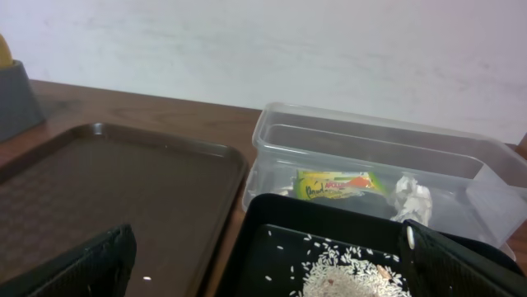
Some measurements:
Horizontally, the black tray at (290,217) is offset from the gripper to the right.
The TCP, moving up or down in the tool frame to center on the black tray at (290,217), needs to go 0.13 m down.
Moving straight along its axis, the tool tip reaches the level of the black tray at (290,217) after 0.18 m.
